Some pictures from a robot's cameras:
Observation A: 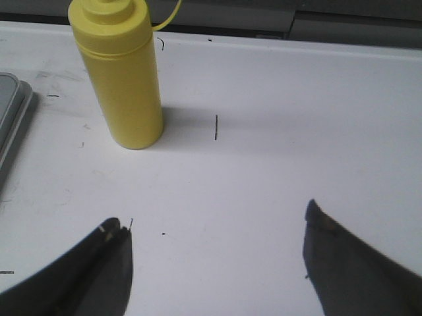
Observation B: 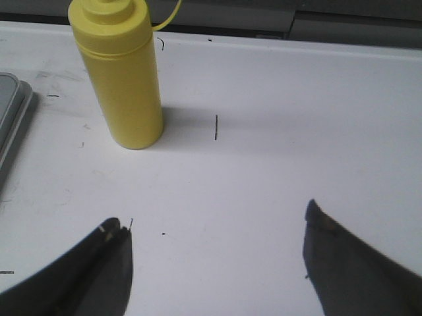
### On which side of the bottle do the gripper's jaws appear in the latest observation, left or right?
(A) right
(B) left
A

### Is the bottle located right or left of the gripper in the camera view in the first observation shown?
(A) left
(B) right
A

